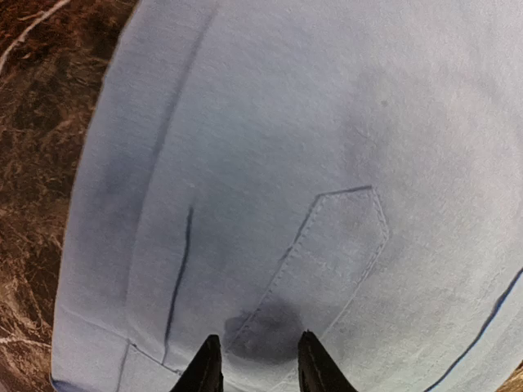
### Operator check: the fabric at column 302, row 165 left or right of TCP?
Should be right.

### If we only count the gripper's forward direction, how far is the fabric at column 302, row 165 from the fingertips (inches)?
Around 1.1 in to go.

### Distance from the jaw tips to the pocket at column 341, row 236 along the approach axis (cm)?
1.8 cm more.

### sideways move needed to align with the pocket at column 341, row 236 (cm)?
2.8 cm right, more or less.

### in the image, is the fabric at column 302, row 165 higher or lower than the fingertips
The fabric at column 302, row 165 is higher in the image.

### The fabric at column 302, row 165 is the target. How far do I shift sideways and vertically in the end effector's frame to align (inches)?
Go 0.5 in right and 2.3 in up.

